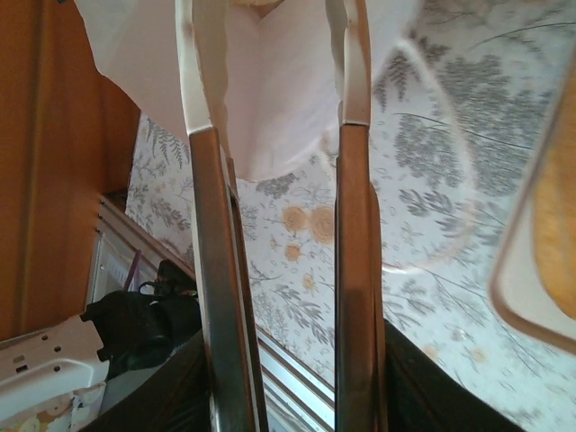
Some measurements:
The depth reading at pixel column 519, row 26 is 25.2cm.
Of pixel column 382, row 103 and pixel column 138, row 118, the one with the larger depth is pixel column 138, row 118.
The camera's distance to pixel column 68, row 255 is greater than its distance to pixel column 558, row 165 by 42.7cm.
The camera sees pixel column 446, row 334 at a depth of 30.2cm.
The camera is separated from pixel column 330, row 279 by 36.9cm.
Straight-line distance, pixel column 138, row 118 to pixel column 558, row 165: 62.4cm.
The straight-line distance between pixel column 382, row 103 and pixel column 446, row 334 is 21.2cm.
